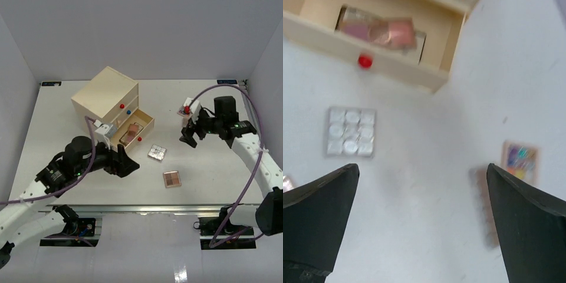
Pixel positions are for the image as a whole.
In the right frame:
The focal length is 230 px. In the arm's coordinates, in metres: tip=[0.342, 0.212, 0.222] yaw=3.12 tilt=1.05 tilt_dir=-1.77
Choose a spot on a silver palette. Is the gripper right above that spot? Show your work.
Silver palette: pixel (350, 131)
Going straight down, the gripper lands at: (388, 173)
Offset right in the picture ≈ -0.056 m
Offset up in the picture ≈ 0.059 m
Picture right, in the arm's axes = (cos(yaw), sin(yaw)) = (cos(3.12), sin(3.12)) = (-1.000, 0.022)
Picture up, in the arm's axes = (-sin(yaw), cos(yaw)) = (-0.022, -1.000)
Move = offset right × picture right + offset up × picture up = -0.056 × (-1.000, 0.022) + 0.059 × (-0.022, -1.000) = (0.055, -0.060) m
Target = tip + move = (0.342, 0.212) + (0.055, -0.060) = (0.397, 0.152) m
Distance to move = √(0.055² + (-0.060)²) = 0.081 m
Lined up (within 0.02 m)? 0.081 ≥ 0.02, so no
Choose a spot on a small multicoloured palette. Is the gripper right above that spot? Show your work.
Small multicoloured palette: pixel (519, 160)
Going straight down, the gripper lands at: (388, 173)
Offset right in the picture ≈ 0.222 m
Offset up in the picture ≈ 0.025 m
Picture right, in the arm's axes = (cos(yaw), sin(yaw)) = (cos(3.12), sin(3.12)) = (-1.000, 0.022)
Picture up, in the arm's axes = (-sin(yaw), cos(yaw)) = (-0.022, -1.000)
Move = offset right × picture right + offset up × picture up = 0.222 × (-1.000, 0.022) + 0.025 × (-0.022, -1.000) = (-0.223, -0.020) m
Target = tip + move = (0.342, 0.212) + (-0.223, -0.020) = (0.119, 0.192) m
Distance to move = √((-0.223)² + (-0.020)²) = 0.224 m
Lined up (within 0.02 m)? 0.224 ≥ 0.02, so no
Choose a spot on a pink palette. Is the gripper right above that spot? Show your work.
Pink palette: pixel (377, 32)
Going straight down, the gripper lands at: (388, 173)
Offset right in the picture ≈ -0.026 m
Offset up in the picture ≈ 0.194 m
Picture right, in the arm's axes = (cos(yaw), sin(yaw)) = (cos(3.12), sin(3.12)) = (-1.000, 0.022)
Picture up, in the arm's axes = (-sin(yaw), cos(yaw)) = (-0.022, -1.000)
Move = offset right × picture right + offset up × picture up = -0.026 × (-1.000, 0.022) + 0.194 × (-0.022, -1.000) = (0.022, -0.195) m
Target = tip + move = (0.342, 0.212) + (0.022, -0.195) = (0.364, 0.017) m
Distance to move = √(0.022² + (-0.195)²) = 0.196 m
Lined up (within 0.02 m)? 0.196 ≥ 0.02, so no
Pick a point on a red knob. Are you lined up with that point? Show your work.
Red knob: pixel (365, 60)
Going straight down, the gripper lands at: (388, 173)
Offset right in the picture ≈ -0.040 m
Offset up in the picture ≈ 0.148 m
Picture right, in the arm's axes = (cos(yaw), sin(yaw)) = (cos(3.12), sin(3.12)) = (-1.000, 0.022)
Picture up, in the arm's axes = (-sin(yaw), cos(yaw)) = (-0.022, -1.000)
Move = offset right × picture right + offset up × picture up = -0.040 × (-1.000, 0.022) + 0.148 × (-0.022, -1.000) = (0.037, -0.149) m
Target = tip + move = (0.342, 0.212) + (0.037, -0.149) = (0.379, 0.063) m
Distance to move = √(0.037² + (-0.149)²) = 0.154 m
Lined up (within 0.02 m)? 0.154 ≥ 0.02, so no
